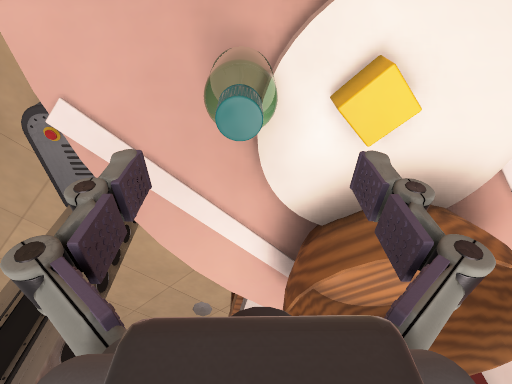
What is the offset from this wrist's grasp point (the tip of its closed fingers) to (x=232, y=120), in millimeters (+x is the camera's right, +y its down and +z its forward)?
(-14, -38, 49)

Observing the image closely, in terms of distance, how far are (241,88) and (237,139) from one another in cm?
3.5

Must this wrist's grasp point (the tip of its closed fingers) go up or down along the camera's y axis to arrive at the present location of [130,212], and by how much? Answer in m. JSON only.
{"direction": "down", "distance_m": 0.021}

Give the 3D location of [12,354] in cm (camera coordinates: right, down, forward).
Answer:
(-48.6, 32.4, 53.9)

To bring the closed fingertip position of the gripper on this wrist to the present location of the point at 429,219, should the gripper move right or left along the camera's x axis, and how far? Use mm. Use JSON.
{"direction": "right", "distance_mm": 64}

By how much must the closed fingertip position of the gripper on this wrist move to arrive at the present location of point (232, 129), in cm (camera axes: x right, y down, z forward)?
(-1.5, -3.2, 5.3)

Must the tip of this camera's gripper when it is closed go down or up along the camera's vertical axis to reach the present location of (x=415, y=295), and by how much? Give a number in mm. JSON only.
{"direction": "down", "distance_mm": 40}

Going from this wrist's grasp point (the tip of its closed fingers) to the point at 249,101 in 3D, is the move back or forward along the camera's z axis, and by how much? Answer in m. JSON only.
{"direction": "forward", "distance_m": 0.041}

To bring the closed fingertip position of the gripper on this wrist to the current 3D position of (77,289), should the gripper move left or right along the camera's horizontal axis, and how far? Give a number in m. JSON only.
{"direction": "left", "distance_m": 0.045}

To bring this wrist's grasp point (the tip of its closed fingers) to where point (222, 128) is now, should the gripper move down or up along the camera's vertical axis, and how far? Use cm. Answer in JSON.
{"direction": "up", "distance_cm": 3.3}

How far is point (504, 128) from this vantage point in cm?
26.1

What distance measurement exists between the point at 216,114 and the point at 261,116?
3.1 cm

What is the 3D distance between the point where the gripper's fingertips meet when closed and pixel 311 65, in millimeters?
135

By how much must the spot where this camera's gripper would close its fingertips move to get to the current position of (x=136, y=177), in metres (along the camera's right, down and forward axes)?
(-0.053, 0.005, -0.014)

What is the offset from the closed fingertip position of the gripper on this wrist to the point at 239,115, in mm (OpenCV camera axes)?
(-9, -41, 47)

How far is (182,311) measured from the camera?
202.0 cm

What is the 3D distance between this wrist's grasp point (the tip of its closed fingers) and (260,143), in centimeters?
14.3

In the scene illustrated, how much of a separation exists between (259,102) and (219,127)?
3.3 centimetres

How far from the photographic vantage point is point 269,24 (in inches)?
8.93

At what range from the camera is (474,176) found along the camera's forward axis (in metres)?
0.30
